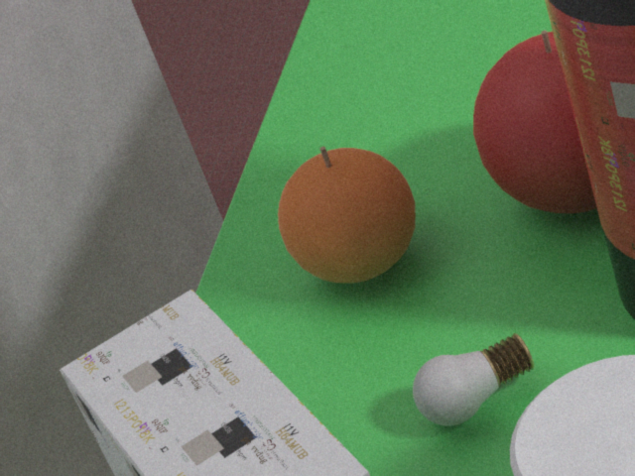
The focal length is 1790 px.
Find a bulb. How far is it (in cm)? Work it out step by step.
Location: (467, 380)
Endpoints: (416, 406), (528, 350)
Size in the image = √((528 − 416)² + (406 − 350)²) = 125 px
Real size ≈ 5.0 cm
Distance = focal length × real size / size in the image = 1790 × 5.0 / 125 = 71.6 cm
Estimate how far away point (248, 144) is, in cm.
202.9
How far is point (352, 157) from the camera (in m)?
0.787
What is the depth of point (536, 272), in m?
0.779
